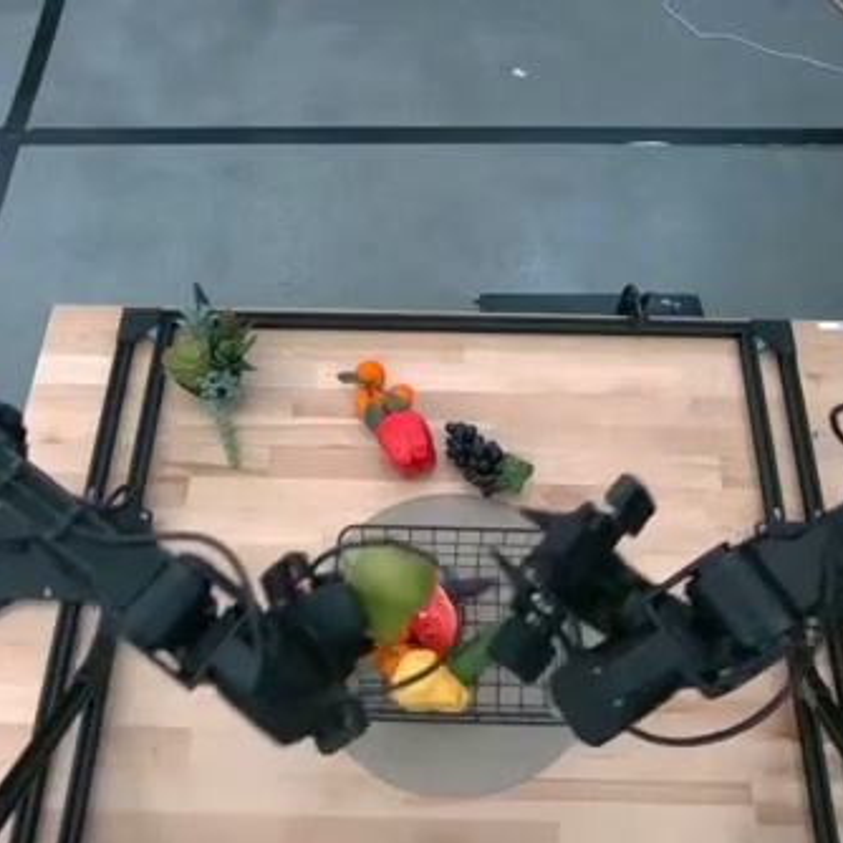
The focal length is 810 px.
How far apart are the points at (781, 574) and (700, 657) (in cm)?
7.7
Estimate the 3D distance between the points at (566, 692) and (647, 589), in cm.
10.9
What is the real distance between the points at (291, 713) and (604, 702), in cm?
22.9
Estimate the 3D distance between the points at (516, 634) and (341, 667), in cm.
17.8
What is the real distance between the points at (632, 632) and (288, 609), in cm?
29.5
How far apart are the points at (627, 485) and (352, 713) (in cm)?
29.5
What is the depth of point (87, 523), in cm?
60.9
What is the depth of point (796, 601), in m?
0.521
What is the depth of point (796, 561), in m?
0.541
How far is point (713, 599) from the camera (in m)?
0.527
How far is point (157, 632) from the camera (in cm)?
58.1
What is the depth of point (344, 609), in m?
0.669
